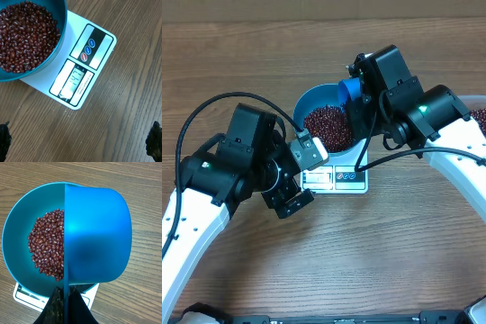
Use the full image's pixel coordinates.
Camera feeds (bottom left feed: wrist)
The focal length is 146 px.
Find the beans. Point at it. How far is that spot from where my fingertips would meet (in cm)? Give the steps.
Where the fingertips would meet: pixel (69, 295), depth ≈ 9.5 cm
Beans: pixel (46, 245), depth ≈ 25.2 cm
Forward = object depth - fingertip depth = 25.2 - 9.5 = 15.7 cm
Right of the fingertips ≈ -4.0 cm
Down from the fingertips ≈ -2.9 cm
Total distance = sqrt(forward^2 + right^2 + down^2) = sqrt(15.7^2 + (-4.0)^2 + (-2.9)^2) = 16.5 cm
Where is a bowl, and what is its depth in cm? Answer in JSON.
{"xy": [17, 238], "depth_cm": 24.7}
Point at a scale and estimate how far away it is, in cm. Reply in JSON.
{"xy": [24, 295], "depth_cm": 28.8}
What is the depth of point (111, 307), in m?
0.28
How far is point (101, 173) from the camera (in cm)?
31.6
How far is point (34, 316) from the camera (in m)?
0.29
